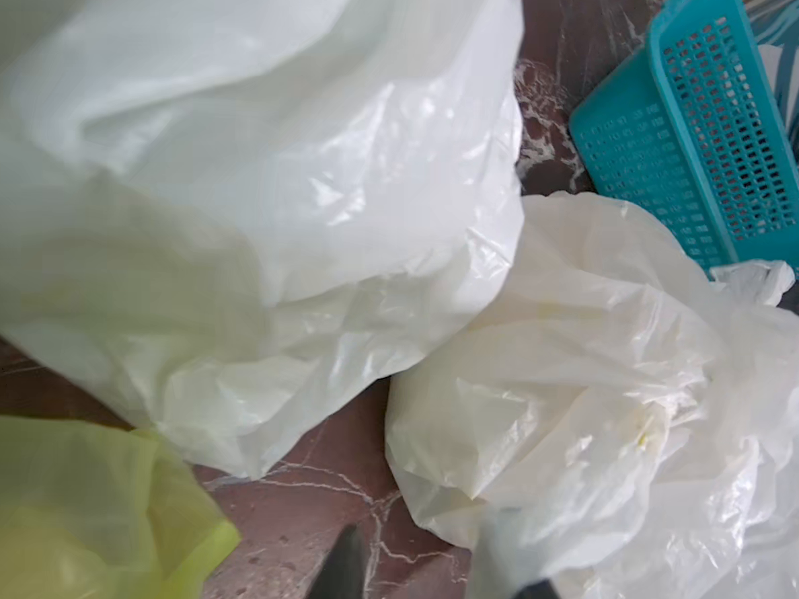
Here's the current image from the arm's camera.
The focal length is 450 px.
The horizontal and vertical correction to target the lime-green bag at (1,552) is ten centimetres left and two centimetres down.
